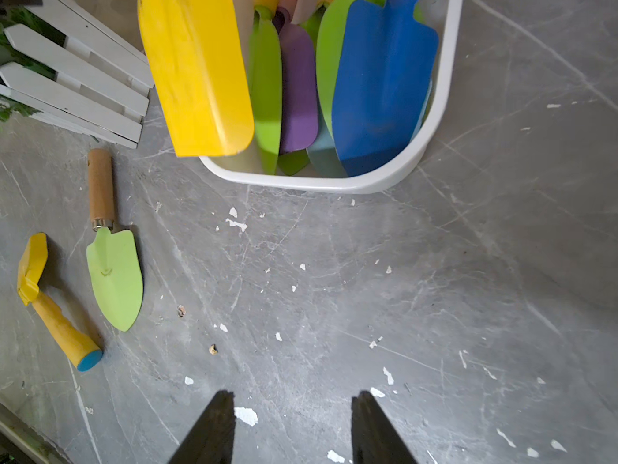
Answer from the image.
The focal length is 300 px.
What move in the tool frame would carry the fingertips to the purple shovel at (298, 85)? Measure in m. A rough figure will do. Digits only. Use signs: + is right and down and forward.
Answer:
+0.01, -0.08, +0.17
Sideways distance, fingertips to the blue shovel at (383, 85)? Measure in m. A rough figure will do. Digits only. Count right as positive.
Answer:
+0.06
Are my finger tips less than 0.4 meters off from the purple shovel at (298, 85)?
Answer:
Yep
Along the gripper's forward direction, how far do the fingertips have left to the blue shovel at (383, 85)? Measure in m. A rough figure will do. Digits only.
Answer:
0.14
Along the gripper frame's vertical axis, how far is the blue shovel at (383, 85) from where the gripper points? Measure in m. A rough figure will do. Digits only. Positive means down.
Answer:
-0.08
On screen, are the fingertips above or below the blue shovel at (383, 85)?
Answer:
Below
